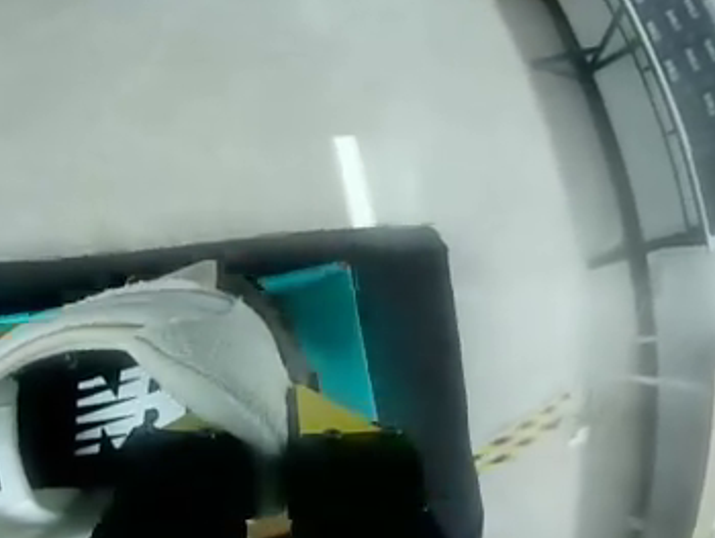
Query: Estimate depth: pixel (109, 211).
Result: about 3.4 feet
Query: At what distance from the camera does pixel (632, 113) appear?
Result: about 7.1 feet
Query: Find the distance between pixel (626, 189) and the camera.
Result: about 7.7 feet
